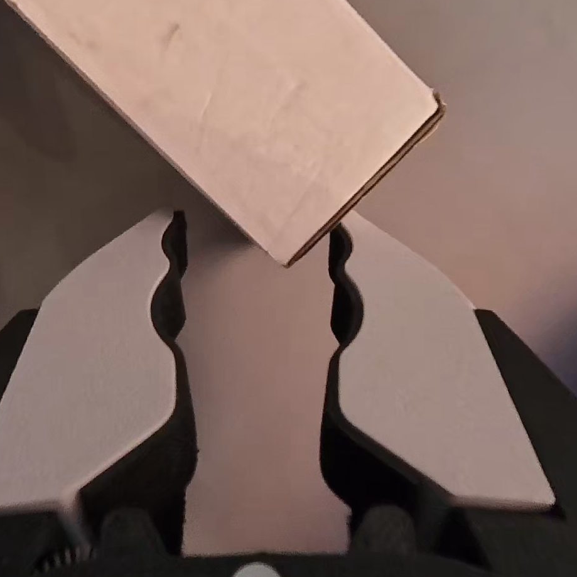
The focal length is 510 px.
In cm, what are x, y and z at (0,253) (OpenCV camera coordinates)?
(-10.7, -1.4, 18.2)

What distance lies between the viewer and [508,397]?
3.14 inches

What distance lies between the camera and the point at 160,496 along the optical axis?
7.6cm

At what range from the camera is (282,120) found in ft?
0.355

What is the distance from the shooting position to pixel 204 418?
7.97 inches

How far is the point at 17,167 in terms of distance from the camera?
0.186 m

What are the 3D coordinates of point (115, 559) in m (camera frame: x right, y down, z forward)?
(-0.018, 0.028, 0.055)

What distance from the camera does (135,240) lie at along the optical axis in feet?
0.368

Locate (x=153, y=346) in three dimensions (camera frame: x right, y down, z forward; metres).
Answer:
(-0.023, 0.009, 0.085)

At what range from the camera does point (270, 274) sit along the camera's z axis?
217 millimetres

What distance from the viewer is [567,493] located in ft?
0.223

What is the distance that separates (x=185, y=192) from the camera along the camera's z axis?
20.7cm
